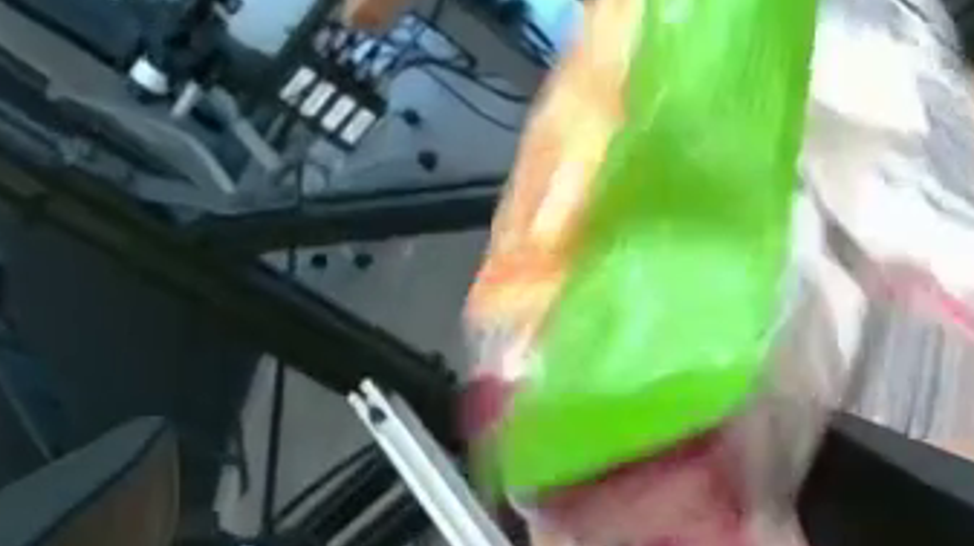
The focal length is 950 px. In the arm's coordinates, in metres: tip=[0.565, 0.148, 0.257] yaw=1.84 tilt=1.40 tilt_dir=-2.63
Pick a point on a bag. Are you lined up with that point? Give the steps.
Bag: pixel (683, 169)
Going straight down, the gripper lands: below the picture
Error right in the picture ~ 0.038 m
Error up in the picture ~ 0.003 m
Picture right, in the arm's axes = (cos(yaw), sin(yaw)) = (cos(1.84), sin(1.84)) = (-0.266, 0.964)
Picture up, in the arm's axes = (-sin(yaw), cos(yaw)) = (-0.964, -0.266)
Move = error right * picture right + error up * picture up = 0.038 * (-0.266, 0.964) + 0.003 * (-0.964, -0.266) = (-0.013, 0.036) m
Target = tip + move = (0.565, 0.148) + (-0.013, 0.036) = (0.552, 0.184) m
Length of the move = sqrt((-0.013)**2 + 0.036**2) = 0.038 m
Lined up (within 0.02 m)? 0.038 >= 0.02, so no
